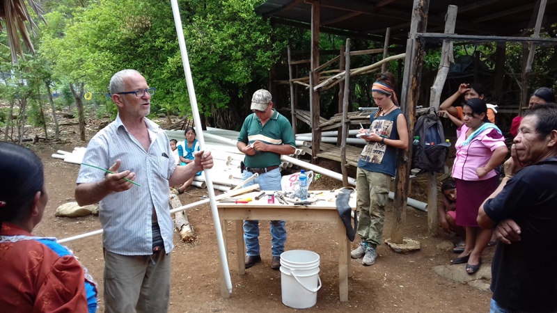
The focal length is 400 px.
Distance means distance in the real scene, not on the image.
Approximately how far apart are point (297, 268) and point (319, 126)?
4.90 m

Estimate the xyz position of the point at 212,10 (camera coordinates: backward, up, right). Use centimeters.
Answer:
(-984, 356, -162)

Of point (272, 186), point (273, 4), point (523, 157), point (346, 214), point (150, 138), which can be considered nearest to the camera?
point (523, 157)

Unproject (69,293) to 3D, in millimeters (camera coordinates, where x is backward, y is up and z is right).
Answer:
(-1369, -465, -706)

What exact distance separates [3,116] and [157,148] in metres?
11.8

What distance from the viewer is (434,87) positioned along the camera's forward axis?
196 inches

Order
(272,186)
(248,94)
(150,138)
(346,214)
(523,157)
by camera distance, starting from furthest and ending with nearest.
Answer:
(248,94)
(272,186)
(346,214)
(150,138)
(523,157)

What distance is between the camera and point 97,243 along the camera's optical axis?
584 cm

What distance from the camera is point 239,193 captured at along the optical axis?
171 inches

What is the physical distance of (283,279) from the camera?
3879mm

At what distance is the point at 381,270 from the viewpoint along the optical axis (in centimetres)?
464

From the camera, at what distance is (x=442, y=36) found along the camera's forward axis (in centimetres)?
458

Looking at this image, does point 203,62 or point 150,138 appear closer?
point 150,138

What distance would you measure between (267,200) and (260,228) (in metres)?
2.40

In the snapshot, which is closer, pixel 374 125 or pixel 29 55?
pixel 374 125

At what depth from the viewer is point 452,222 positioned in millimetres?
5180

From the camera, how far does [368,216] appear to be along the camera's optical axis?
16.3 feet

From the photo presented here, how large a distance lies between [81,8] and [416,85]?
11.5 m

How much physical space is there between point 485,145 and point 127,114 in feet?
11.4

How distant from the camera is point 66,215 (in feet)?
22.5

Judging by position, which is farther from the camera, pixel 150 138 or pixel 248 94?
pixel 248 94

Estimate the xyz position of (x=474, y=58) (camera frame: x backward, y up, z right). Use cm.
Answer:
(-984, 240, 477)

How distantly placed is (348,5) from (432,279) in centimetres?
512
